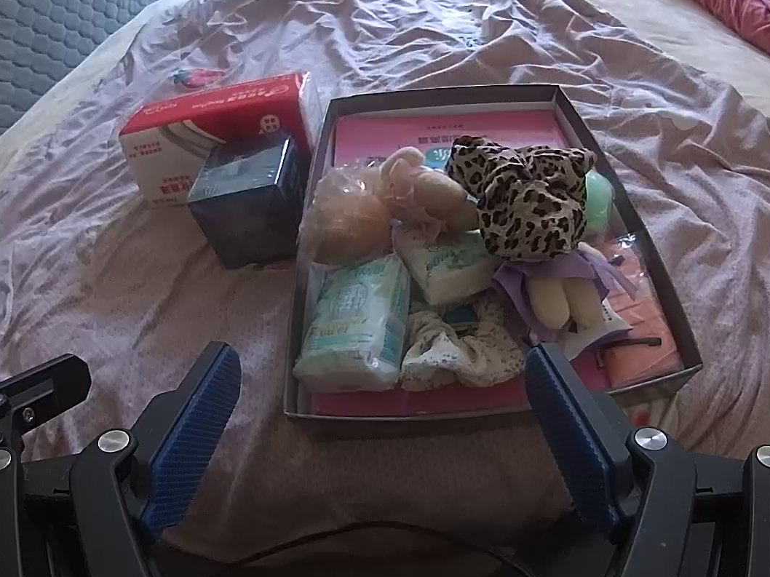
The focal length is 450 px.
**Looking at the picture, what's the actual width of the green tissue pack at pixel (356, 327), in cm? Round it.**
5 centimeters or so.

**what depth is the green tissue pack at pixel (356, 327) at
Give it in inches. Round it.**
It's roughly 9 inches from the lens.

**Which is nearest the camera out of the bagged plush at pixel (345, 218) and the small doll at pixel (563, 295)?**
The small doll is closer to the camera.

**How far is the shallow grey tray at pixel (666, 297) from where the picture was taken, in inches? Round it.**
Maybe 9 inches.

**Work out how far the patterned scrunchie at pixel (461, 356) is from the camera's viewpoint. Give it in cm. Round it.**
About 21 centimeters.

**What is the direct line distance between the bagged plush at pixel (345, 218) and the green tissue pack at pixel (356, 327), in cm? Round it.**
They're about 7 centimeters apart.

